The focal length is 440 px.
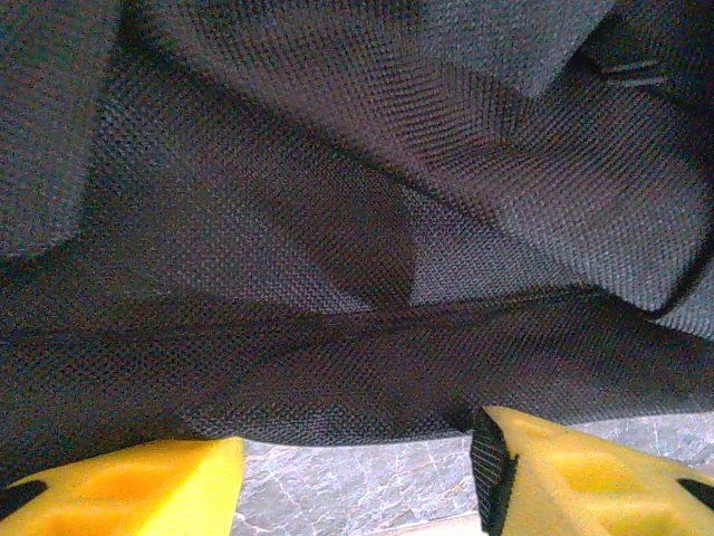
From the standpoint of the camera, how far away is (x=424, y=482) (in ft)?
0.689

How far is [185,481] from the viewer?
6.6 centimetres

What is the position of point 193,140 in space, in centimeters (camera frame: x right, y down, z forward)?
(-3.0, -2.4, 8.2)

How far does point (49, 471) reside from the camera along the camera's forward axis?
0.226ft

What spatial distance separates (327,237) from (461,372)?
0.042 m

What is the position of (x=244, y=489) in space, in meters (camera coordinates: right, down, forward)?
(-0.043, 0.090, 0.178)

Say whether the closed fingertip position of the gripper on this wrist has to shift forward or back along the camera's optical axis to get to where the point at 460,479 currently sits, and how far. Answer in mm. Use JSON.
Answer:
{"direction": "forward", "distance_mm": 124}

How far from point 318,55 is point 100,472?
0.079 metres

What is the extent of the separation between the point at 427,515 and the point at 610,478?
0.547ft

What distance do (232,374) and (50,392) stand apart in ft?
0.103

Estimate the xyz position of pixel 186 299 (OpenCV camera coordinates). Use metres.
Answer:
(-0.033, 0.006, 0.086)

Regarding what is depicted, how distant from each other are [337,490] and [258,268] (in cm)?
14.4

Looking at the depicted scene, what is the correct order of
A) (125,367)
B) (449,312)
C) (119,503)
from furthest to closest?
1. (449,312)
2. (125,367)
3. (119,503)

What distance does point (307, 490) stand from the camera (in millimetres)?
188

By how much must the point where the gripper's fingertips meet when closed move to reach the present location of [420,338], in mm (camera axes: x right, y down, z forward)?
(14, -19, 7)

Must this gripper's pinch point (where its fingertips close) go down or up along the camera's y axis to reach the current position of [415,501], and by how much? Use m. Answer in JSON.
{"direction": "down", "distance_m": 0.077}

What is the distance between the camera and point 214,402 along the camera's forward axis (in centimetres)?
8.2

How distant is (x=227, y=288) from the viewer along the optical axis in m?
0.088

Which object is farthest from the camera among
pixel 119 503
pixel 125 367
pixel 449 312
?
pixel 449 312

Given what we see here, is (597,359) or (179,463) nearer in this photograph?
(179,463)

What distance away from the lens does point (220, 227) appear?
3.35 inches

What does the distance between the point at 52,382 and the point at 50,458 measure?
0.013 m

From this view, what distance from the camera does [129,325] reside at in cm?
8.4

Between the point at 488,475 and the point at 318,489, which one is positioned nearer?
the point at 488,475

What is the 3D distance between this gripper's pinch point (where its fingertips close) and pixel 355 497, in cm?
12.4

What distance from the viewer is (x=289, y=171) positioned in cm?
8.8

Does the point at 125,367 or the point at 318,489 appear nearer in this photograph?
the point at 125,367
